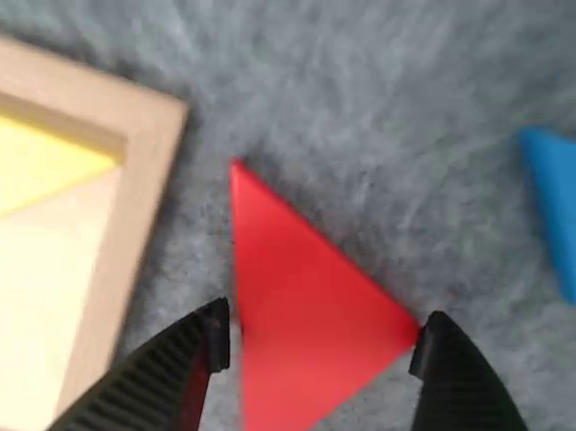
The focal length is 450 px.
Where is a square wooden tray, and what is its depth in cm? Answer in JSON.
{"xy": [130, 121], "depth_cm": 9.7}
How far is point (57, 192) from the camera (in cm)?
10.9
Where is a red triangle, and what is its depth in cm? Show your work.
Position in the image: (322, 329)
Edges: (241, 316), (402, 307)
Size in pixels = √((402 − 241)² + (316 − 307)²) = 161 px
Physical size ≈ 4.0 cm
Depth = focal length × physical size ÷ size in pixels = 450 × 4.0 ÷ 161 = 11.2 cm
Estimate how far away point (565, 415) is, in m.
0.135
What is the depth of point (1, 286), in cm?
11.9
